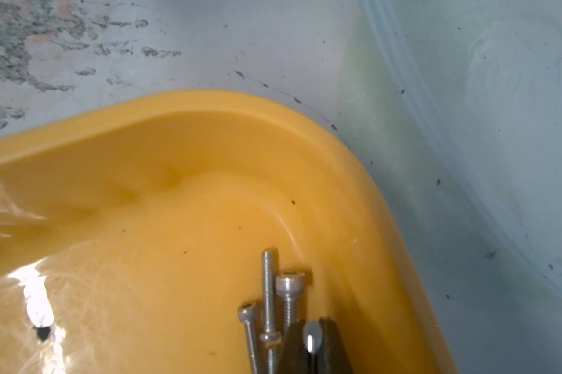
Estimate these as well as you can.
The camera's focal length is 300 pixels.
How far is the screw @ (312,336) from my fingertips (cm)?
1.0 centimeters.
